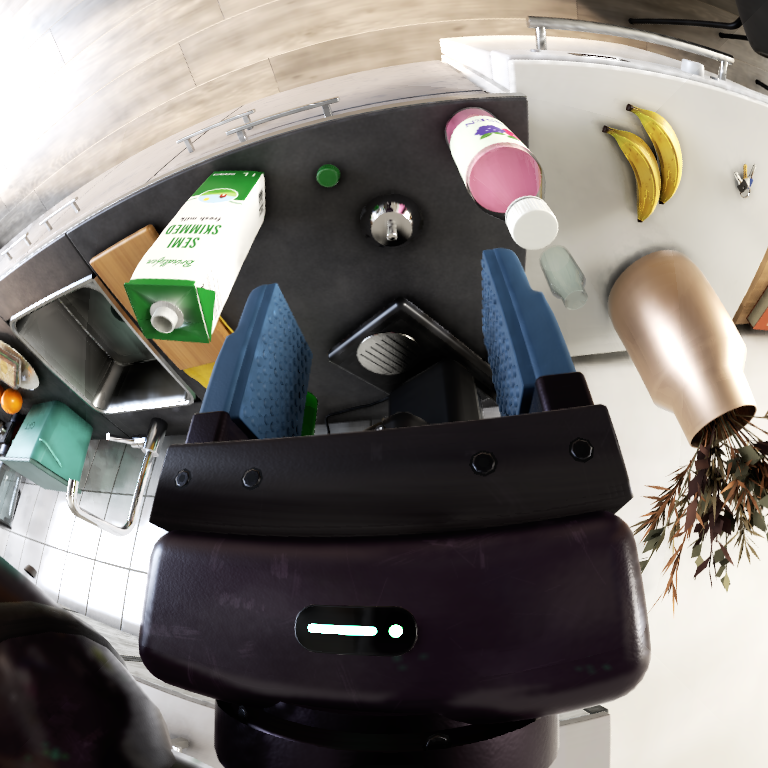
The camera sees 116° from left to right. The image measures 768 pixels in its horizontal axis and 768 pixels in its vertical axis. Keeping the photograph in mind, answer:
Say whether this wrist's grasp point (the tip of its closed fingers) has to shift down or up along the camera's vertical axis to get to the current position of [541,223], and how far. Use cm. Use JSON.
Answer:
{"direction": "up", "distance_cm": 7.5}

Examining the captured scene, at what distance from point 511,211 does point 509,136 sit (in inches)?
3.91

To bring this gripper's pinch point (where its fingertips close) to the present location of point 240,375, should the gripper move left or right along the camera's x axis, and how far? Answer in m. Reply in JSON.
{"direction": "left", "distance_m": 0.039}

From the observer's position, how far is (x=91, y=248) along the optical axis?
44.6cm

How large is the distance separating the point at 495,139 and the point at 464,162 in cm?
3.3

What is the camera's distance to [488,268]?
10.3 centimetres

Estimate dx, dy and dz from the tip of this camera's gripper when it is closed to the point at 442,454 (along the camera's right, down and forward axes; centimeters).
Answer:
(0.9, 3.9, -6.4)

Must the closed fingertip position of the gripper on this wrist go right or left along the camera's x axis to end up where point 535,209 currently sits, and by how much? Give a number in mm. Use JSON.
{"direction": "right", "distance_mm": 92}

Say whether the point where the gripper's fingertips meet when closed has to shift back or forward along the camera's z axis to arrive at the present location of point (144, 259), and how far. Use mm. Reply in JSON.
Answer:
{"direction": "forward", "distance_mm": 139}

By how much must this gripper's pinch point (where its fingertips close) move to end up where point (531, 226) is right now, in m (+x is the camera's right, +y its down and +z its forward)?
(0.092, -0.073, 0.086)

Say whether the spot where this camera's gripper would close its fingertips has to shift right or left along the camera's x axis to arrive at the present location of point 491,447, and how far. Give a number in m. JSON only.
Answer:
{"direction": "right", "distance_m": 0.018}

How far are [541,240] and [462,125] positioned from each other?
0.561ft

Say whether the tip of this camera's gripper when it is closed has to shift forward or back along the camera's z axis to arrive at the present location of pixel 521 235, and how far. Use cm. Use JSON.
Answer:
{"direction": "forward", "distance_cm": 9.2}

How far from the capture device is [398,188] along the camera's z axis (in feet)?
1.354

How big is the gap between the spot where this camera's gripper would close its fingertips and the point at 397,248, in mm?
388

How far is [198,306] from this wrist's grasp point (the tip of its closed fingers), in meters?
0.210

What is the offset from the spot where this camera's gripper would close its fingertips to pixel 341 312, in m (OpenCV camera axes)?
(-0.067, -0.084, 0.451)

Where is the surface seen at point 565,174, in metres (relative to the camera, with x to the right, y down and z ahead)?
(0.258, -0.298, 0.441)

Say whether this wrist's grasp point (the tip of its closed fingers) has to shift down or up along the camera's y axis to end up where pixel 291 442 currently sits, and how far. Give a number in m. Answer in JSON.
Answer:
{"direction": "down", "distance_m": 0.038}

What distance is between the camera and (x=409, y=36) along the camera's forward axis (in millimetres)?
825
